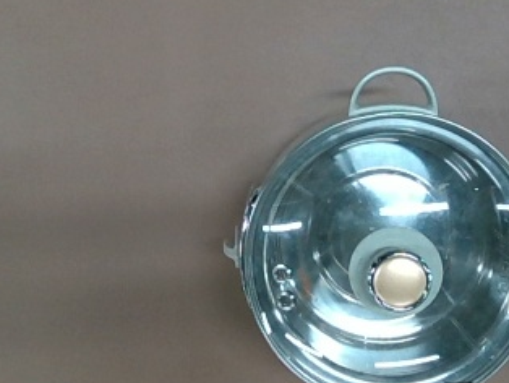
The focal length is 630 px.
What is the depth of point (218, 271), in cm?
64.3
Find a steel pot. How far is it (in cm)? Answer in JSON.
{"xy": [396, 262], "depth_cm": 45.5}
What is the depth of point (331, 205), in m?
0.593
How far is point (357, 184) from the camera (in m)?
0.596
